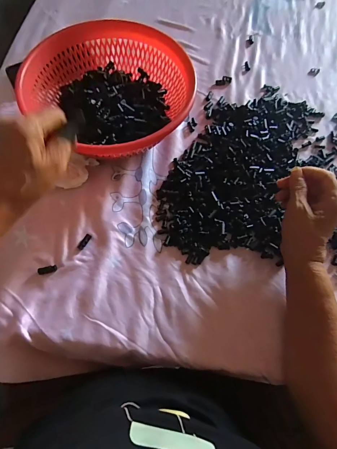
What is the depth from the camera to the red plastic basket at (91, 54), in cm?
46.8
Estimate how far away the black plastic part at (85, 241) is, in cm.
42.6
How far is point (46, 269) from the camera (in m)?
0.407
